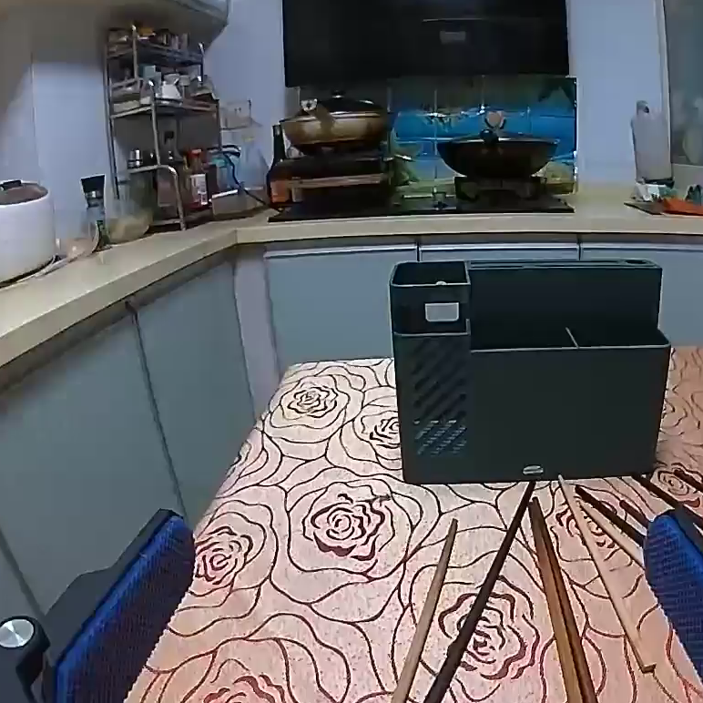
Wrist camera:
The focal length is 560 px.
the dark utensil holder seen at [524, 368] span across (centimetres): 20.7
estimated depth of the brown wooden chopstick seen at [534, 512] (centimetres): 39.4
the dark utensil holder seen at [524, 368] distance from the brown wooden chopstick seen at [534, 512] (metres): 0.106
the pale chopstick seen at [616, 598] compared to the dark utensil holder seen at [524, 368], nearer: pale chopstick
